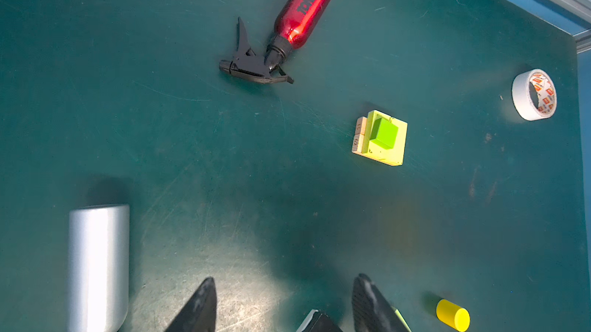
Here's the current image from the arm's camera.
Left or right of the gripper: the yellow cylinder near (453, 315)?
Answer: Right.
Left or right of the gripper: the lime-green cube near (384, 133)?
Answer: Right.
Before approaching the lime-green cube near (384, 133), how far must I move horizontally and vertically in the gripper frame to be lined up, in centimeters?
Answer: 13.9 centimetres right, then 5.4 centimetres down.
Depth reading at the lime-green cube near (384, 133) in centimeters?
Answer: 33.7 centimetres.
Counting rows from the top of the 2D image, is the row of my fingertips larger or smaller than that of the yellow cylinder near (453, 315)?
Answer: Smaller.
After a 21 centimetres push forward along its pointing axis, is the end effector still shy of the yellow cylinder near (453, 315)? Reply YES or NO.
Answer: NO.
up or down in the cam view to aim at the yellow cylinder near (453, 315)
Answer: Down.
